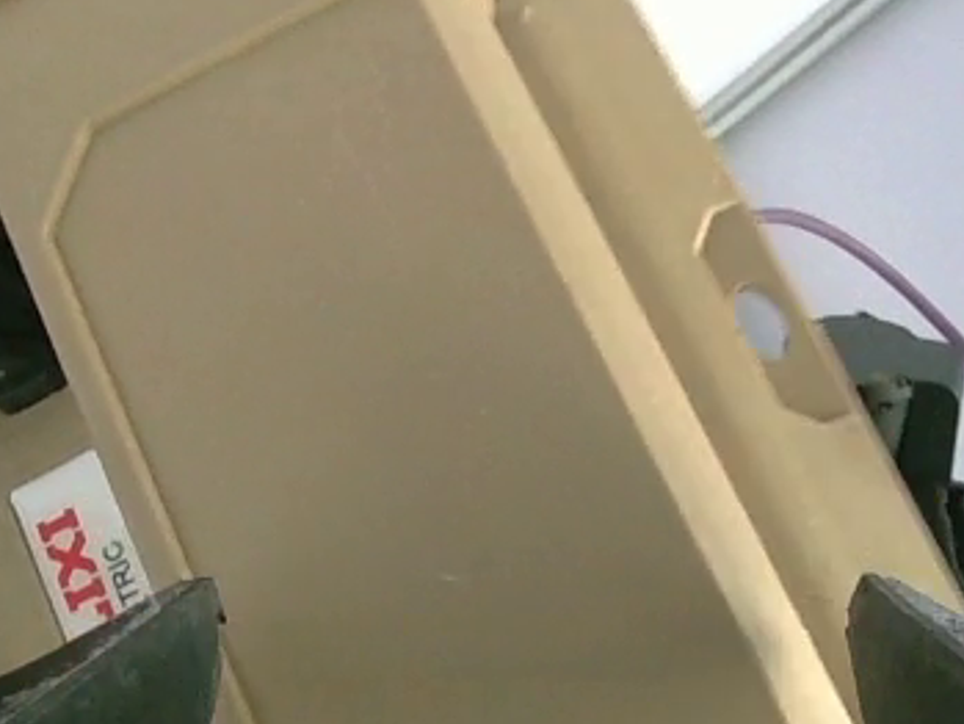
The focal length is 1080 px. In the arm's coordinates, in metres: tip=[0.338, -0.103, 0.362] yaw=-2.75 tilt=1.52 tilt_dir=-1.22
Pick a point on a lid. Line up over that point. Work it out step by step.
Lid: pixel (454, 515)
Spot straight below the gripper: (369, 694)
Error right in the image ≈ 0.000 m
Error up in the image ≈ 0.023 m
Image right, in the arm's axes = (cos(yaw), sin(yaw)) = (cos(-2.75), sin(-2.75)) = (-0.924, -0.382)
Image up, in the arm's axes = (-sin(yaw), cos(yaw)) = (0.382, -0.924)
Move = error right × image right + error up × image up = 0.000 × (-0.924, -0.382) + 0.023 × (0.382, -0.924) = (0.009, -0.021) m
Goal = tip + move = (0.338, -0.103) + (0.009, -0.021) = (0.347, -0.124) m
Distance to move = √(0.009² + (-0.021)²) = 0.023 m
Already lined up (within 0.02 m)? 0.023 ≥ 0.02, so no
